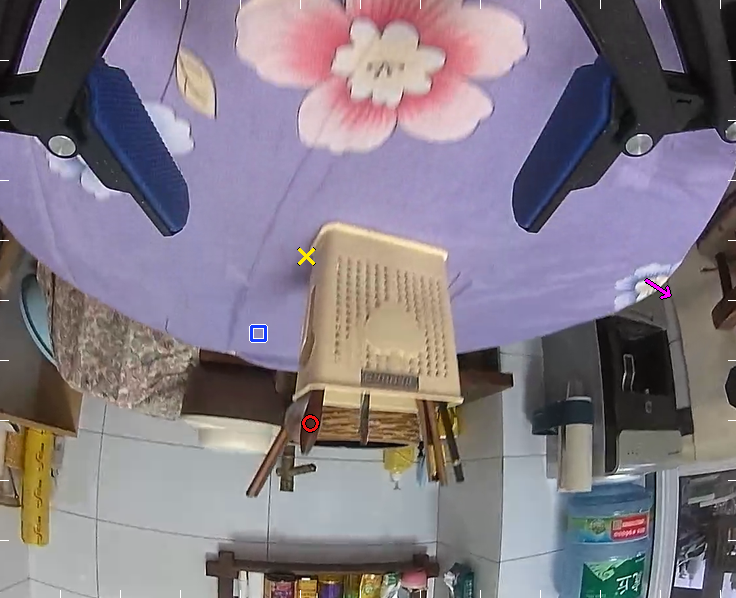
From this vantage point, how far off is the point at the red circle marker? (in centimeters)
roughly 31.8 centimeters
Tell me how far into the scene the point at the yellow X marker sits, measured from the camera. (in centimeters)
roughly 42.5 centimeters
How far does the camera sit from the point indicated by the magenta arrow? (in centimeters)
roughly 100.2 centimeters
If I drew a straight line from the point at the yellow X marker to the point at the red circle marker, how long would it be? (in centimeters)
roughly 18.2 centimeters
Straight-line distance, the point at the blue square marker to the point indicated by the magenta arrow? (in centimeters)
roughly 117.3 centimeters
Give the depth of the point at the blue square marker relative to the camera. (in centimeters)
roughly 62.2 centimeters
